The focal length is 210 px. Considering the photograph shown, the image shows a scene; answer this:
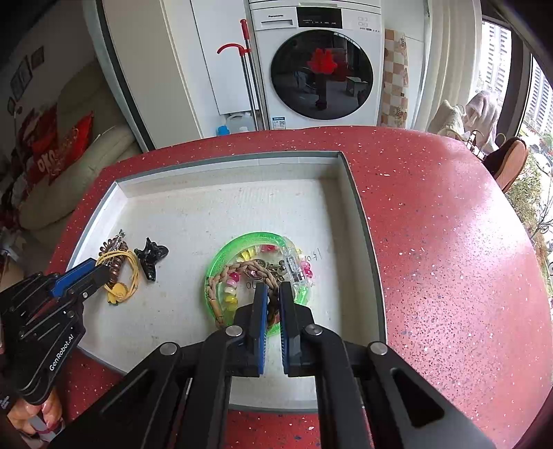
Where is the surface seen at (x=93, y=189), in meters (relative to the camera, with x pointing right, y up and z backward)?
(-0.356, 0.094, -0.310)

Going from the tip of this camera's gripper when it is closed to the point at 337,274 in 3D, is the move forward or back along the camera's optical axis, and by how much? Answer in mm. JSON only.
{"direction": "forward", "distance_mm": 25}

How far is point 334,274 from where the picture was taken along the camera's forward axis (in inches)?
6.07

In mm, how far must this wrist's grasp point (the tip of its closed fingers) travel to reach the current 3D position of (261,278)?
16

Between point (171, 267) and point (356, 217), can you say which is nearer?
point (356, 217)

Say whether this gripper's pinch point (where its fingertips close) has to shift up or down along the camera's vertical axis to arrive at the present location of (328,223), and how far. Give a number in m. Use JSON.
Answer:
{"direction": "up", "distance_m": 0.048}

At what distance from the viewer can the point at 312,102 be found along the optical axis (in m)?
0.90

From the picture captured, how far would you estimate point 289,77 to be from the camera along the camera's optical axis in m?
0.80

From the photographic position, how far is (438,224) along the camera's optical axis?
6.66 inches

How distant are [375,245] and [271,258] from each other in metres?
0.09

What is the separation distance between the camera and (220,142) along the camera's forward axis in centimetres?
30.5

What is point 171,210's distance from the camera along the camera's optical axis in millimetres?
222

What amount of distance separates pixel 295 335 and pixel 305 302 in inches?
2.13

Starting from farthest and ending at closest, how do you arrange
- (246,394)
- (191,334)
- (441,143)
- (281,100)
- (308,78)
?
(281,100), (308,78), (441,143), (191,334), (246,394)

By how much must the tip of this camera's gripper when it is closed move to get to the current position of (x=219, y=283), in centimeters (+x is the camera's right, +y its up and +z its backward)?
(-3.7, 0.3, -1.5)

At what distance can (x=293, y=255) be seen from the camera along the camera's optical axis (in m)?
0.14

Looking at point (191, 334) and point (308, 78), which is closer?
point (191, 334)

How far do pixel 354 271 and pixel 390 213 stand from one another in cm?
8.1

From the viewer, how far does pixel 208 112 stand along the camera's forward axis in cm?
87.6

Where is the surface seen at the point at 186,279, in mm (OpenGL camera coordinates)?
(-71, -36, -167)

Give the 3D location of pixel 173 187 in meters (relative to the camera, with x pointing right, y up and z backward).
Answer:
(-0.120, 0.060, -0.238)

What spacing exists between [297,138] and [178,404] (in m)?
0.32

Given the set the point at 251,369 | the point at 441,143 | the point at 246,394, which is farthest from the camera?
the point at 441,143

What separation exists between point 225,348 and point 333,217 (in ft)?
0.50

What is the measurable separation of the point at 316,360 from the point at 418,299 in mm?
125

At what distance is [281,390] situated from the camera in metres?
0.11

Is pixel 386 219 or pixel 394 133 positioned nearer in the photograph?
pixel 386 219
